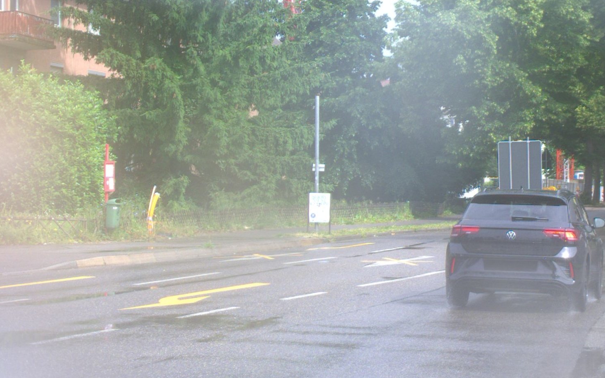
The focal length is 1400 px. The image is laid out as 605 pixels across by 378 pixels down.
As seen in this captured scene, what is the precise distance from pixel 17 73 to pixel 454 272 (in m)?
31.3

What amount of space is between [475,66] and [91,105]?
17.6 m

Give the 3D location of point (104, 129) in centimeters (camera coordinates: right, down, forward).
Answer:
(-627, -189, 4451)

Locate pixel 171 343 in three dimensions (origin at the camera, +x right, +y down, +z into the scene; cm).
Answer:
(-127, 149, 1355)

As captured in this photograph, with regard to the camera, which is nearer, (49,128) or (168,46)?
(49,128)

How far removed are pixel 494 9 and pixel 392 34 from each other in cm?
1523

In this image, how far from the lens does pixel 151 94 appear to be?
4787 centimetres

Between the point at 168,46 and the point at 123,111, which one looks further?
the point at 168,46

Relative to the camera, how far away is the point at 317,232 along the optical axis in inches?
1590

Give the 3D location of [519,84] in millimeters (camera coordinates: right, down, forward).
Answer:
(9068, -4323, 58539)

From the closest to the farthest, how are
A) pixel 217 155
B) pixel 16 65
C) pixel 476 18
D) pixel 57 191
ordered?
pixel 57 191, pixel 217 155, pixel 16 65, pixel 476 18

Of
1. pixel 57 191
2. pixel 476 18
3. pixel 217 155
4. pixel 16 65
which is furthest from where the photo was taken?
pixel 476 18

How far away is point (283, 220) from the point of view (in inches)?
1735

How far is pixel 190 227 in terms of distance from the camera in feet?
127

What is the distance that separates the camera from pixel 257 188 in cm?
4878

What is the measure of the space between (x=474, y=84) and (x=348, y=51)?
12483mm

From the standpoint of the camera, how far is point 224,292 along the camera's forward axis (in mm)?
20027

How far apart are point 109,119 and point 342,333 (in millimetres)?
31164

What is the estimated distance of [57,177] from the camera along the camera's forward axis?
43431mm

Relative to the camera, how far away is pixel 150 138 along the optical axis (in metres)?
47.1

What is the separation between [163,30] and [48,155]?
775 centimetres

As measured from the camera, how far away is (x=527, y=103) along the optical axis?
69719mm

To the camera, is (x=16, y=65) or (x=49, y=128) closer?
(x=49, y=128)
